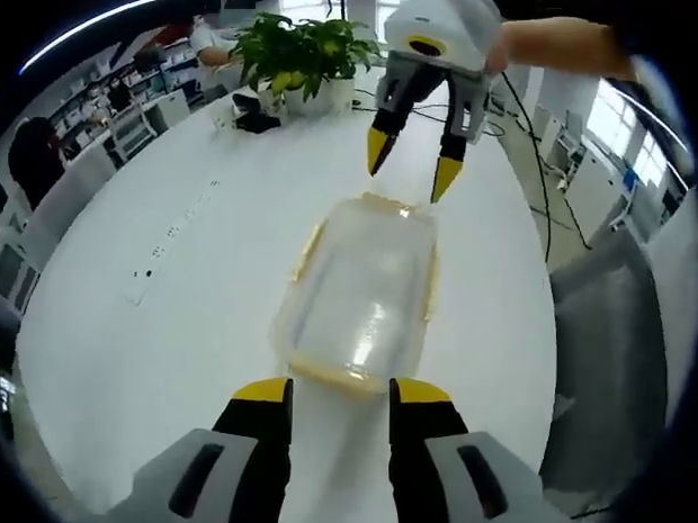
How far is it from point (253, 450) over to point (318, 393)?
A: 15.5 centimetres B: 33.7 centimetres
A
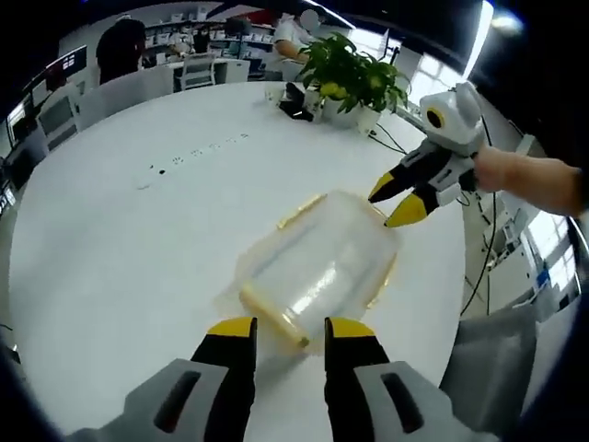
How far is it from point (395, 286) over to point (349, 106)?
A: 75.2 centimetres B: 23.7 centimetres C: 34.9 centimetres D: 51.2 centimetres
D
